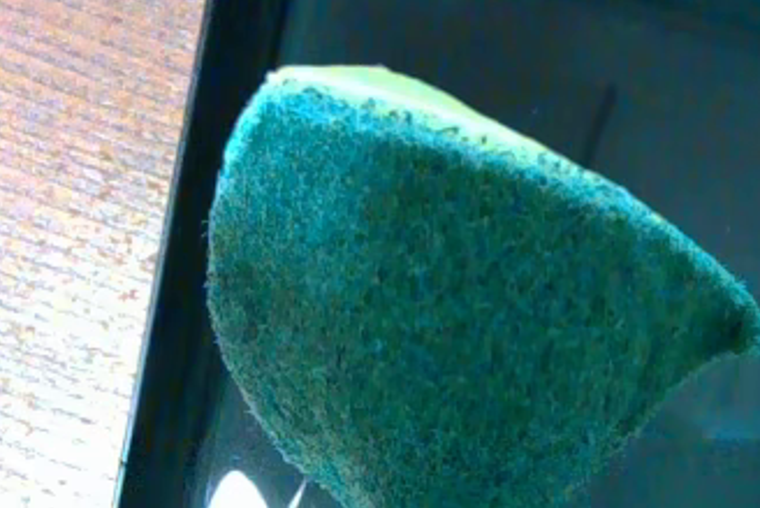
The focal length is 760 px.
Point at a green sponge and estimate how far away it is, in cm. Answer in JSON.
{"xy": [471, 311], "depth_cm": 7.3}
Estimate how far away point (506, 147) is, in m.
0.07
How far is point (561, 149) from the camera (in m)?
0.17
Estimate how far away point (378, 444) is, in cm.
7.5
